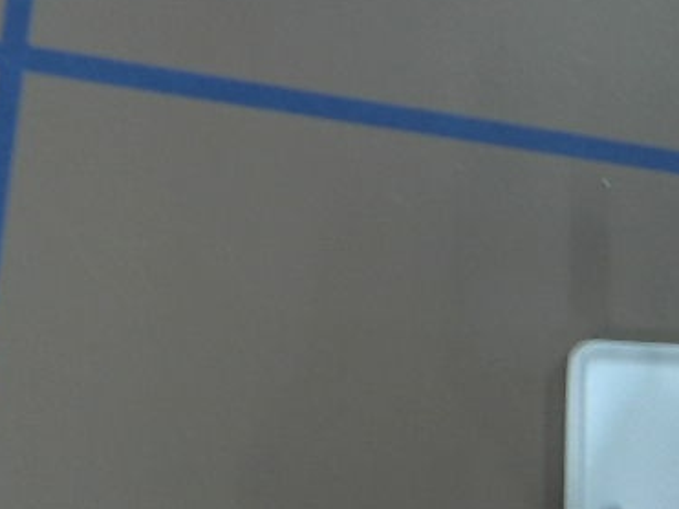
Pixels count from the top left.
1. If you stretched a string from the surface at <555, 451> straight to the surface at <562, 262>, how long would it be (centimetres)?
7.7cm
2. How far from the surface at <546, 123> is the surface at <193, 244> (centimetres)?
15.5cm
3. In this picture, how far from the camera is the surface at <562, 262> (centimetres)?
35.9cm
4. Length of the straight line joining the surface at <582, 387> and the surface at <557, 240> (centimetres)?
6.0cm
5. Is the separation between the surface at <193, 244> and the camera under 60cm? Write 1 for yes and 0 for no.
1
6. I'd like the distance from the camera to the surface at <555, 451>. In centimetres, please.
35.4cm
